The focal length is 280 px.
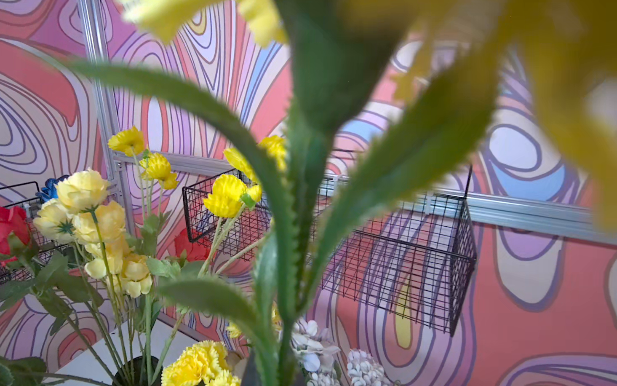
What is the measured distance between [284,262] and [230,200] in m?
0.220

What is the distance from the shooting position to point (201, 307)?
3.28 inches

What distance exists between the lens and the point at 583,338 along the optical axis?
43.5 centimetres

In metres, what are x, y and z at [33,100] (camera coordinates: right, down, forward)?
(-0.601, -0.190, 0.544)

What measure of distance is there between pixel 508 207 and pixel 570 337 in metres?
0.192

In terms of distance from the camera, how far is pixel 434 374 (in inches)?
20.88

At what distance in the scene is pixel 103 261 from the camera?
12.63 inches

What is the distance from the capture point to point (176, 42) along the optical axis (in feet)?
1.939

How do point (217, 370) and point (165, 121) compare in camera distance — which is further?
point (165, 121)

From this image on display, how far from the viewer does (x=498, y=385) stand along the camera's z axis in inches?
19.36

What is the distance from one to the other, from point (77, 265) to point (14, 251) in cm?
8.5

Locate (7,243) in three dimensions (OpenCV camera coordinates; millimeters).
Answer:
(-363, 57, 291)

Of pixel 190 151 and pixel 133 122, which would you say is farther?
pixel 133 122

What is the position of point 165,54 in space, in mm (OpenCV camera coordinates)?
(-326, -292, 608)

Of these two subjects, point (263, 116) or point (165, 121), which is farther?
point (165, 121)

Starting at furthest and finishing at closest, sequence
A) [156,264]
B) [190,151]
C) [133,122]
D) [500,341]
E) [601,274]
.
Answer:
[133,122]
[190,151]
[500,341]
[601,274]
[156,264]

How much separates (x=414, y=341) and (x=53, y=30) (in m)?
0.959

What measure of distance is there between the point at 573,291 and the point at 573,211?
0.109 meters

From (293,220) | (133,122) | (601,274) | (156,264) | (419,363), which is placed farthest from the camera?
(133,122)

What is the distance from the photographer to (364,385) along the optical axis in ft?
1.006

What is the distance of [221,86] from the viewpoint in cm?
57.6

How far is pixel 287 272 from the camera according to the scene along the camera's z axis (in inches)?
3.00

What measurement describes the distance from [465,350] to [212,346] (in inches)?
16.87
